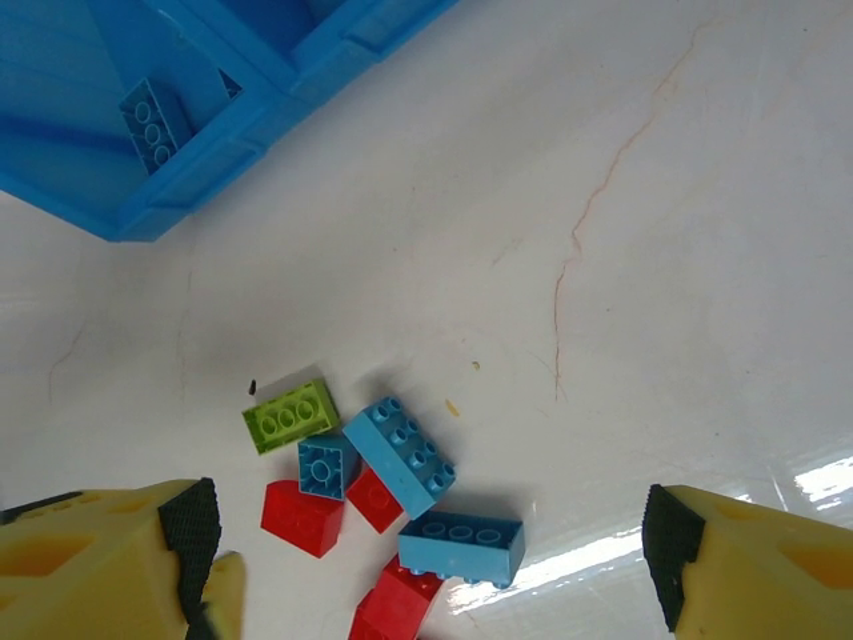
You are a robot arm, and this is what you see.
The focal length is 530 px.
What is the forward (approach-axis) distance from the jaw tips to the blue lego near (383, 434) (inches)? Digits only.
6.2

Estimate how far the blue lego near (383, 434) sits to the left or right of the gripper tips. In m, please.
0.025 left

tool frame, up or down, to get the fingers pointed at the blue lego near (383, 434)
down

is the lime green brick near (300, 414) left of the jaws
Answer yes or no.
Yes.

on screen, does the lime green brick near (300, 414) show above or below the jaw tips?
Above.

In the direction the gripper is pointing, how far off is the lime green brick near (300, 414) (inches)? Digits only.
7.8

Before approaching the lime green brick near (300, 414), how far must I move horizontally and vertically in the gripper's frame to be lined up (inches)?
3.2 left, 5.1 down

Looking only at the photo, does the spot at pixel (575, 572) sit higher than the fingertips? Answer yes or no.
No.

